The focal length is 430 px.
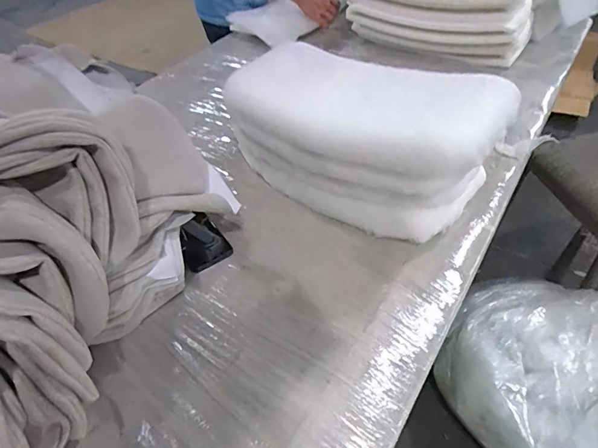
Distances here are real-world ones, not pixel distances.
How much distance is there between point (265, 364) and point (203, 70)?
1008 millimetres

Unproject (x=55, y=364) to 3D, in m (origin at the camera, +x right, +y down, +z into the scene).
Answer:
(-0.242, 0.141, 0.429)

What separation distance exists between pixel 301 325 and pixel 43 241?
369mm

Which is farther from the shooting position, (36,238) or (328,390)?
(328,390)

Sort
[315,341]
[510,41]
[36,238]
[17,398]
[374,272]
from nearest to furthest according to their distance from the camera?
[36,238] < [17,398] < [315,341] < [374,272] < [510,41]

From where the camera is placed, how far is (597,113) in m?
2.19

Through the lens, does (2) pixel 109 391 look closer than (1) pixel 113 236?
No

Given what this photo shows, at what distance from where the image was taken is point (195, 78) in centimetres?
126.8

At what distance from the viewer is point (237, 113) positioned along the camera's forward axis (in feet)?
2.54

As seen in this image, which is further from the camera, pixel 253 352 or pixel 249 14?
pixel 249 14

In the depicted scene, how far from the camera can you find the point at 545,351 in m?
1.08

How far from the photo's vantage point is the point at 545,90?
1093mm

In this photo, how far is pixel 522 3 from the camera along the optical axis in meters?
1.00

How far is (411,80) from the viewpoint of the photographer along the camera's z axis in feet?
2.17

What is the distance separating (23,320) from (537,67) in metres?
1.24

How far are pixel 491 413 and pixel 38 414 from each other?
3.347 feet

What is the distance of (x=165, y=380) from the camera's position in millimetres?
594

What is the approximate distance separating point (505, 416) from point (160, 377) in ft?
2.81

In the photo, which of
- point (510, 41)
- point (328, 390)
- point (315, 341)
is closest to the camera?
point (328, 390)

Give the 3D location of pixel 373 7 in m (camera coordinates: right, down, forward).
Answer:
(0.202, -0.586, 1.165)

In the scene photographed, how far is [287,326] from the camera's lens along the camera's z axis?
64.5 centimetres

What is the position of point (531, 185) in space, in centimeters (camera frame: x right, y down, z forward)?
(87.6, -14.7, 162.0)

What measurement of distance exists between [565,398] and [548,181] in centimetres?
60.3
